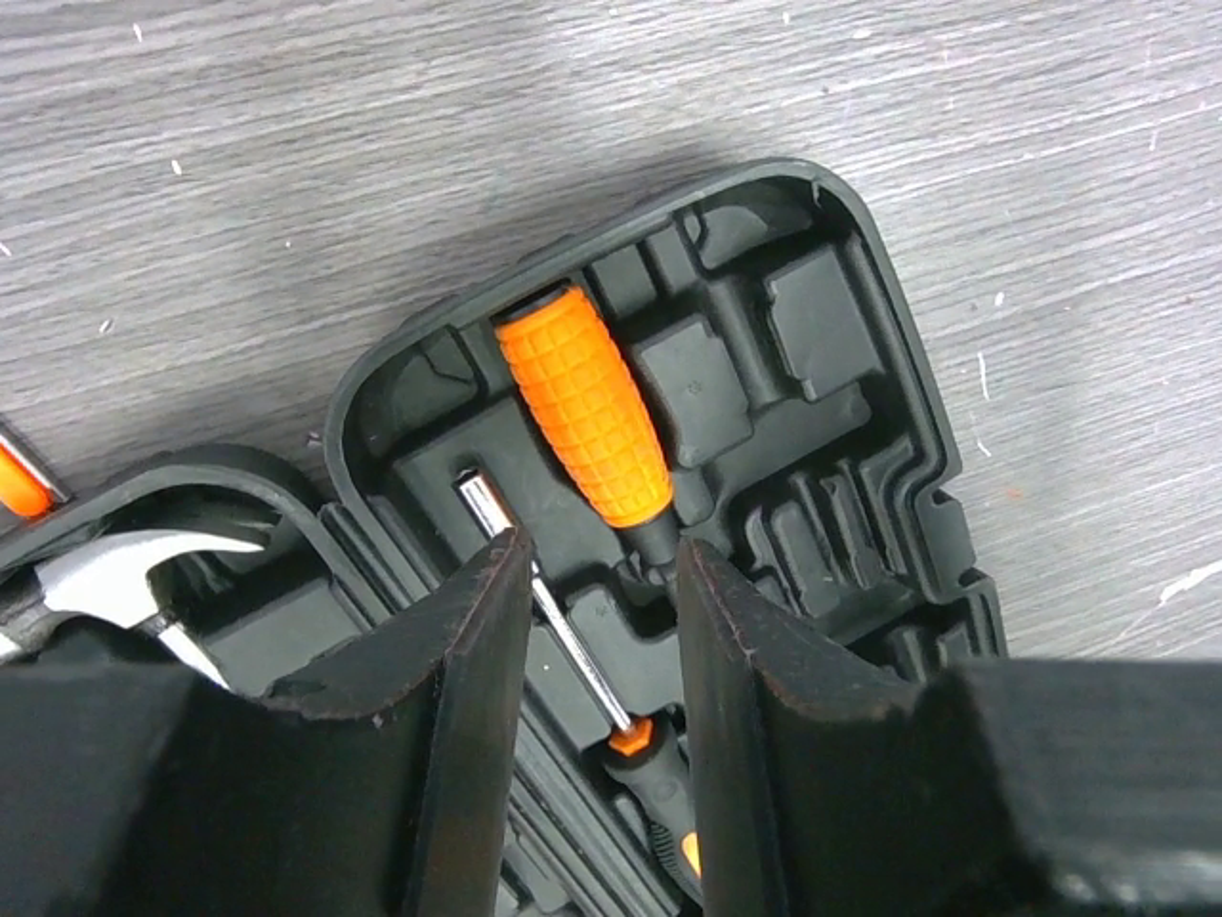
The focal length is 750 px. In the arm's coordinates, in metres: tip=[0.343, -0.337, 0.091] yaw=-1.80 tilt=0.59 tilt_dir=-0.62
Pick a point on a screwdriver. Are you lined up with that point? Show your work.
Screwdriver: at (642, 759)
Spot straight below the gripper: (555, 464)
Error right in the picture: about 0.025 m
Error up in the picture: about -0.098 m
Picture right, in the arm's axes = (cos(yaw), sin(yaw)) = (cos(-1.80), sin(-1.80)) = (-0.227, -0.974)
Picture up, in the arm's axes = (-sin(yaw), cos(yaw)) = (0.974, -0.227)
Move = error right * picture right + error up * picture up = 0.025 * (-0.227, -0.974) + (-0.098) * (0.974, -0.227) = (-0.101, -0.002) m
Target = tip + move = (0.343, -0.337) + (-0.101, -0.002) = (0.242, -0.339) m
Distance to move = sqrt((-0.101)^2 + (-0.002)^2) = 0.101 m
Lined up (within 0.02 m)? 0.101 >= 0.02, so no
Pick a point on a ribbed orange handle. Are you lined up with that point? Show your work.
Ribbed orange handle: at (566, 363)
Spot straight below the gripper: (555, 464)
Error right in the picture: about 0.002 m
Error up in the picture: about 0.028 m
Picture right, in the arm's axes = (cos(yaw), sin(yaw)) = (cos(-1.80), sin(-1.80)) = (-0.227, -0.974)
Picture up, in the arm's axes = (-sin(yaw), cos(yaw)) = (0.974, -0.227)
Move = error right * picture right + error up * picture up = 0.002 * (-0.227, -0.974) + 0.028 * (0.974, -0.227) = (0.027, -0.008) m
Target = tip + move = (0.343, -0.337) + (0.027, -0.008) = (0.370, -0.345) m
Distance to move = sqrt(0.027^2 + (-0.008)^2) = 0.028 m
Lined up (within 0.02 m)? 0.028 >= 0.02, so no
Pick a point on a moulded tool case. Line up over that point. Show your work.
Moulded tool case: at (745, 291)
Spot straight below the gripper: (555, 464)
Error right in the picture: about 0.052 m
Error up in the picture: about 0.043 m
Picture right, in the arm's axes = (cos(yaw), sin(yaw)) = (cos(-1.80), sin(-1.80)) = (-0.227, -0.974)
Picture up, in the arm's axes = (-sin(yaw), cos(yaw)) = (0.974, -0.227)
Move = error right * picture right + error up * picture up = 0.052 * (-0.227, -0.974) + 0.043 * (0.974, -0.227) = (0.030, -0.060) m
Target = tip + move = (0.343, -0.337) + (0.030, -0.060) = (0.373, -0.397) m
Distance to move = sqrt(0.030^2 + (-0.060)^2) = 0.067 m
Lined up before the move (within 0.02 m)? 0.067 >= 0.02, so no
